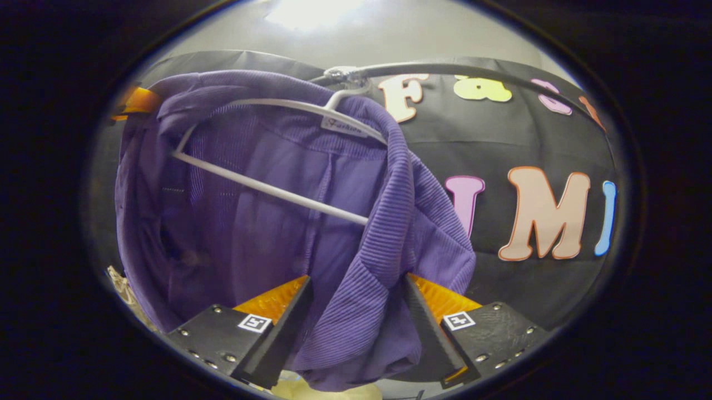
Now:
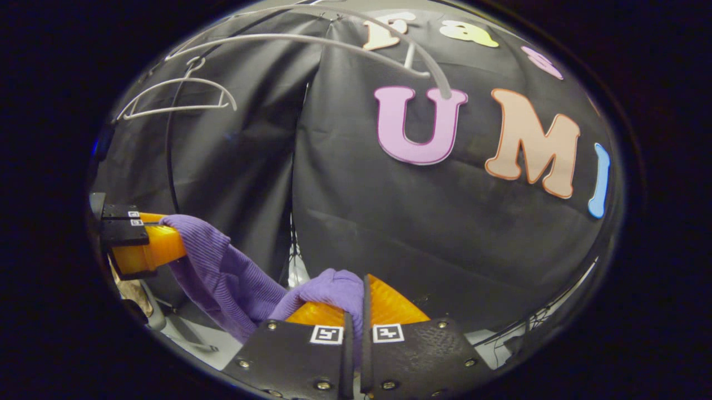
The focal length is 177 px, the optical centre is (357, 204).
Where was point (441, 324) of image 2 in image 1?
on the gripper
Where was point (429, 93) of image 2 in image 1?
[448, 184]
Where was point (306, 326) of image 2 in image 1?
on the gripper
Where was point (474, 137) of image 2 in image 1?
[489, 225]
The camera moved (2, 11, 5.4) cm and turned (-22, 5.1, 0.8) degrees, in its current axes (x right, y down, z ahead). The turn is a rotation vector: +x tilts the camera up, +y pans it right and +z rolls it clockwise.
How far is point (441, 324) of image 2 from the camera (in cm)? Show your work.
In image 1: it moves with the camera, so can't triangulate
Depth ≈ 5.7 cm
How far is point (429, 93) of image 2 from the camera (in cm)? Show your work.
In image 1: (448, 184)
Lens distortion: too large to triangulate
Depth ≈ 39.7 cm
